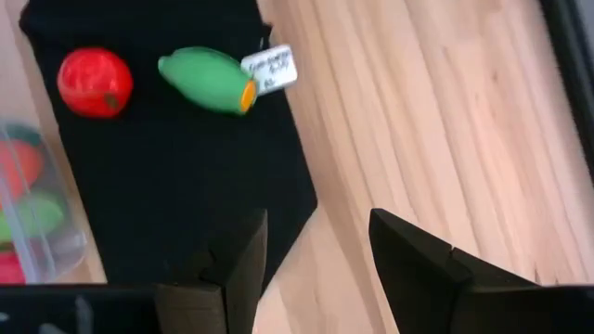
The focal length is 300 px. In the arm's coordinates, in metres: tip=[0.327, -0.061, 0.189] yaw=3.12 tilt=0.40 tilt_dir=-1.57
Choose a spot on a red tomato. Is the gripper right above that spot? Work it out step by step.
Red tomato: at (96, 82)
Where the gripper would land: (305, 196)
Offset right in the picture: about -0.183 m
Offset up in the picture: about 0.100 m
Picture right, in the arm's axes = (cos(yaw), sin(yaw)) = (cos(3.12), sin(3.12)) = (-1.000, 0.022)
Picture up, in the arm's axes = (-sin(yaw), cos(yaw)) = (-0.022, -1.000)
Move = offset right * picture right + offset up * picture up = -0.183 * (-1.000, 0.022) + 0.100 * (-0.022, -1.000) = (0.181, -0.104) m
Goal = tip + move = (0.327, -0.061) + (0.181, -0.104) = (0.508, -0.165) m
Distance to move = sqrt(0.181^2 + (-0.104)^2) = 0.209 m
Lined up (within 0.02 m)? 0.209 >= 0.02, so no
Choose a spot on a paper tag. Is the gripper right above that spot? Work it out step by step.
Paper tag: at (270, 70)
Where the gripper would land: (305, 196)
Offset right in the picture: about -0.036 m
Offset up in the picture: about 0.124 m
Picture right, in the arm's axes = (cos(yaw), sin(yaw)) = (cos(3.12), sin(3.12)) = (-1.000, 0.022)
Picture up, in the arm's axes = (-sin(yaw), cos(yaw)) = (-0.022, -1.000)
Move = offset right * picture right + offset up * picture up = -0.036 * (-1.000, 0.022) + 0.124 * (-0.022, -1.000) = (0.033, -0.125) m
Goal = tip + move = (0.327, -0.061) + (0.033, -0.125) = (0.360, -0.186) m
Distance to move = sqrt(0.033^2 + (-0.125)^2) = 0.129 m
Lined up (within 0.02 m)? 0.129 >= 0.02, so no
